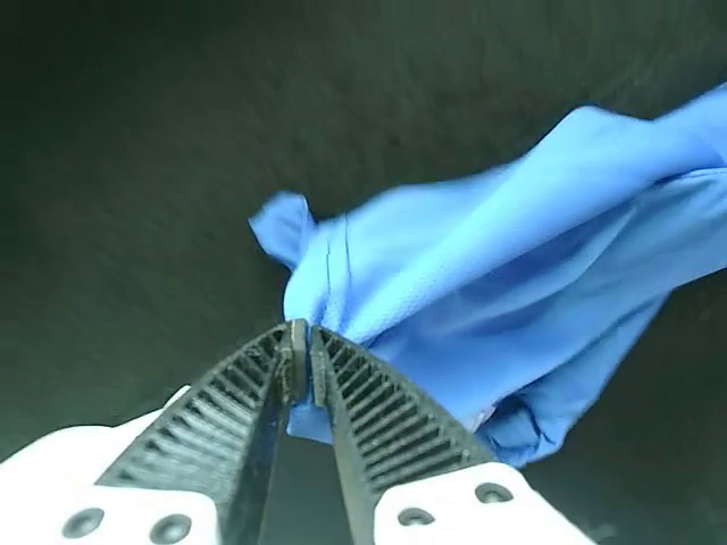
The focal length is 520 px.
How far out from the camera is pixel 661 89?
0.28 metres

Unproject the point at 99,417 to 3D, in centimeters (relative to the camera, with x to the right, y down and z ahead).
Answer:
(-16.0, 9.6, 32.9)

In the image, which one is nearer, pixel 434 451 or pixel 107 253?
pixel 434 451

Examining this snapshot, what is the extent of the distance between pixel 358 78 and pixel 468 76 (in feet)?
0.21

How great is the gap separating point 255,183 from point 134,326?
11.9 cm

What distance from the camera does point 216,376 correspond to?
0.11m

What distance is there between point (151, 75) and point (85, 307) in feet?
0.51

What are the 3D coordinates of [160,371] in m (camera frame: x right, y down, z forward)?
(-0.120, 0.067, 0.326)

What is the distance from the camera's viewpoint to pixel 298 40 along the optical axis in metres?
0.31

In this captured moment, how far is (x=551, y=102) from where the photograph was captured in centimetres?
28.5

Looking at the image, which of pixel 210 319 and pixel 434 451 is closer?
pixel 434 451

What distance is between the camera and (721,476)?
0.27 m

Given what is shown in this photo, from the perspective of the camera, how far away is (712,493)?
269 millimetres

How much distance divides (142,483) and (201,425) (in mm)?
16

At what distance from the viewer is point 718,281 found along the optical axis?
271 millimetres

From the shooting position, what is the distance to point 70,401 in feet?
1.09

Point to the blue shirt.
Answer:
(512, 296)

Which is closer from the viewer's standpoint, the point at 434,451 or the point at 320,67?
the point at 434,451
